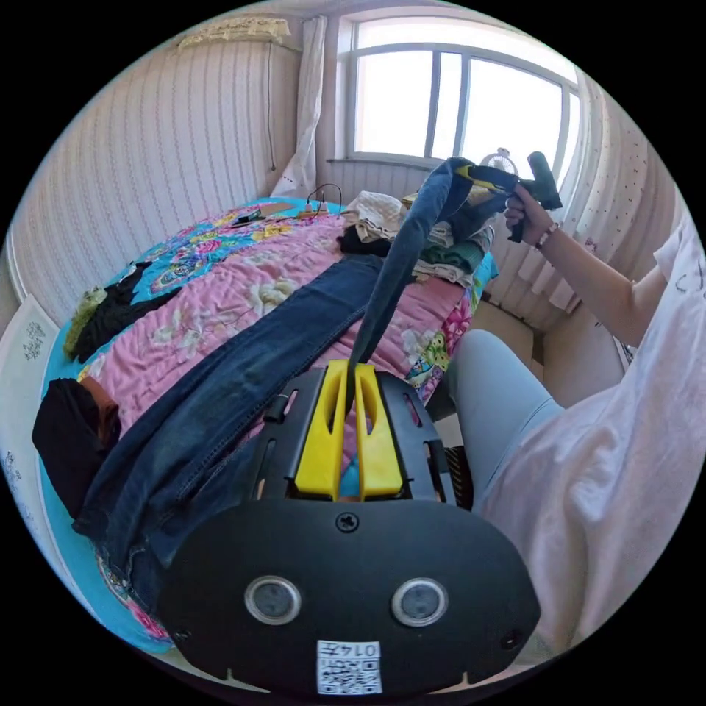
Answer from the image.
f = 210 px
Of the spot at pixel x=474, y=367 and the spot at pixel x=275, y=273, the one sitting further away is the spot at pixel x=275, y=273.
A straight line from the spot at pixel x=275, y=273 to the spot at pixel x=496, y=438 would be 92.0 cm long.
From the lens, the spot at pixel x=254, y=429 is about 40.2 cm away.
The distance separating the spot at pixel x=323, y=295 and the spot at pixel x=209, y=396 is roughly 46.7 cm.
Of the two, the spot at pixel x=323, y=295 and the spot at pixel x=209, y=396, the farther is the spot at pixel x=323, y=295.
